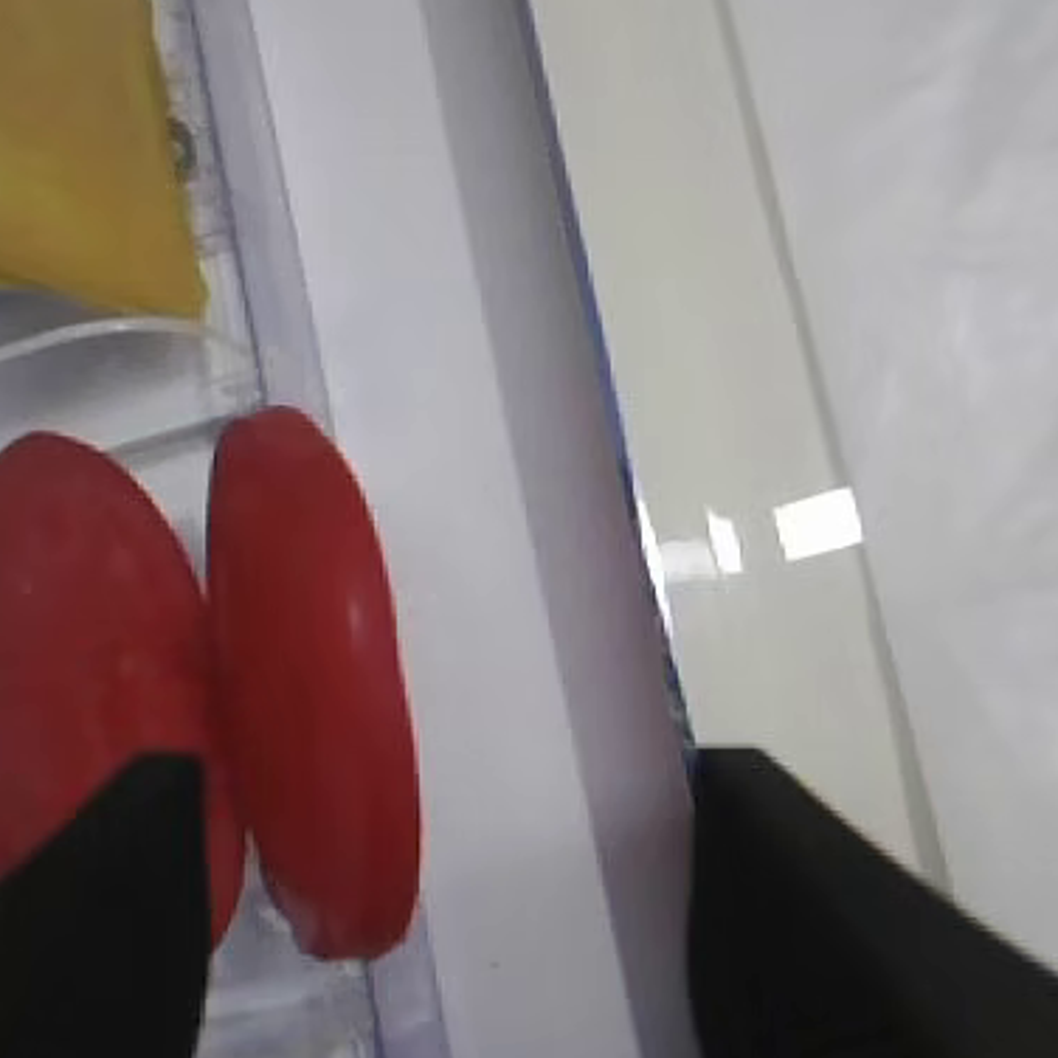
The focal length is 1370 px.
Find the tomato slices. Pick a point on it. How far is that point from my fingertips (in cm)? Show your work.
Where the fingertips would meet: at (451, 847), depth ≈ 12.1 cm
Tomato slices: at (302, 673), depth ≈ 18.2 cm
Ahead = object depth − fingertip depth = 18.2 − 12.1 = 6.1 cm
Right of the fingertips ≈ -1.9 cm
Down from the fingertips ≈ -0.9 cm
Straight-line distance = √(ahead² + right² + down²) = √(6.1² + (-1.9)² + (-0.9)²) = 6.5 cm
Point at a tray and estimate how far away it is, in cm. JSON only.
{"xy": [730, 341], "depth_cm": 23.5}
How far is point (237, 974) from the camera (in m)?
0.246
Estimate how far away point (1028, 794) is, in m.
0.214
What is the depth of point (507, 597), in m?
0.242
